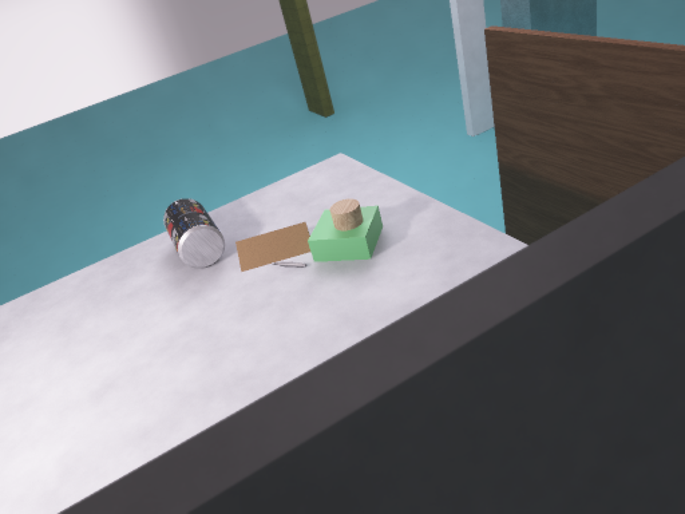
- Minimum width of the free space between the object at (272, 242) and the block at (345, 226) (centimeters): 0.9
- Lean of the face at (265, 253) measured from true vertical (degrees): 62
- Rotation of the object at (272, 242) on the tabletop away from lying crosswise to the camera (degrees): 10
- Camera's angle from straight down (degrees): 58
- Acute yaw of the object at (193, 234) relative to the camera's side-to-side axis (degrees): 65
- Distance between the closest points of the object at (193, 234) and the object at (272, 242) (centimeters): 1.5
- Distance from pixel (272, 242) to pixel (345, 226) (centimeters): 12.1
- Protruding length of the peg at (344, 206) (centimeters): 2.5
